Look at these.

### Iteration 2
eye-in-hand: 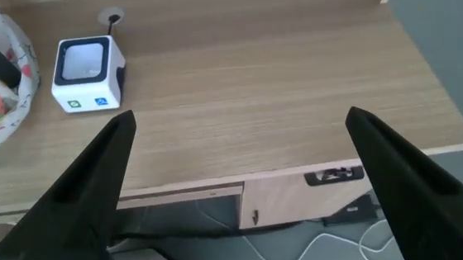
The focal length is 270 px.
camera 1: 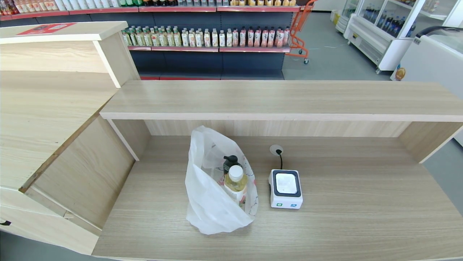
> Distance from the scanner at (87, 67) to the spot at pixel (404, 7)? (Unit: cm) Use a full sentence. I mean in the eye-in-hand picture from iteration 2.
distance from the spot at pixel (404, 7) to the scanner at (87, 67) is roughly 188.5 cm

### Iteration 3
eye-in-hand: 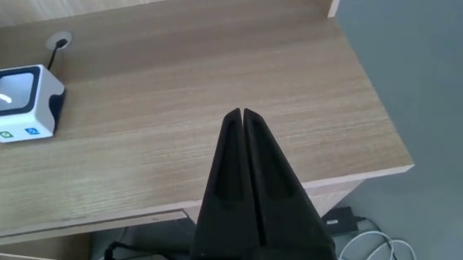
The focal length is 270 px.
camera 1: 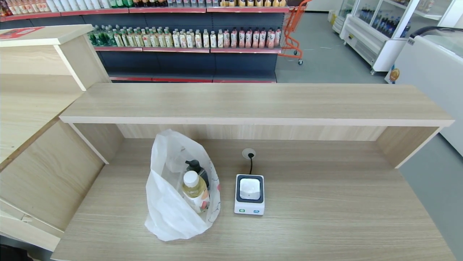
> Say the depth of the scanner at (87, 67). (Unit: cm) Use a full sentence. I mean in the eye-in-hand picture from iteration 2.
The camera depth at the scanner at (87, 67) is 42.9 cm.
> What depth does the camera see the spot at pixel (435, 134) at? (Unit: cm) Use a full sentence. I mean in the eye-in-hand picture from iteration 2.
The depth of the spot at pixel (435, 134) is 44.9 cm.
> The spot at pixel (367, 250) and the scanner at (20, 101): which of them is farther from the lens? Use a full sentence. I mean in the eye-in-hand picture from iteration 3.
From the camera's viewpoint, the farther of the spot at pixel (367, 250) and the scanner at (20, 101) is the spot at pixel (367, 250).
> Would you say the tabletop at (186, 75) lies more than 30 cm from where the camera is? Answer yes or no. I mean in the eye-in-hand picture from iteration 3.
yes
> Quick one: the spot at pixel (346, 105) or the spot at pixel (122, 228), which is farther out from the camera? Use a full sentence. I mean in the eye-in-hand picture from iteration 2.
Of the spot at pixel (122, 228) and the spot at pixel (346, 105), the more remote from the camera is the spot at pixel (122, 228).
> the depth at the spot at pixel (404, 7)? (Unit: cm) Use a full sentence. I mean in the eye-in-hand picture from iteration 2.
The range from the camera to the spot at pixel (404, 7) is 166.2 cm.
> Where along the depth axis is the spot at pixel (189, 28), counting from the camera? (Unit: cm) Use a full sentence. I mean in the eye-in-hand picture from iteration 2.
The z-distance from the camera to the spot at pixel (189, 28) is 56.2 cm.
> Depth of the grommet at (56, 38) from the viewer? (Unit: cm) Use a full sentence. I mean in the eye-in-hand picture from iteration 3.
In camera coordinates, the grommet at (56, 38) has a depth of 58.0 cm.
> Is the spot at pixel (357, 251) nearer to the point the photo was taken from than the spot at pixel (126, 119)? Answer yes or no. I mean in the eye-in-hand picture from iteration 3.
no
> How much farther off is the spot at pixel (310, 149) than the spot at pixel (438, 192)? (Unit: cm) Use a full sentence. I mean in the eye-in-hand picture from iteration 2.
Along the optical axis, the spot at pixel (310, 149) is offset behind the spot at pixel (438, 192) by 35.2 cm.
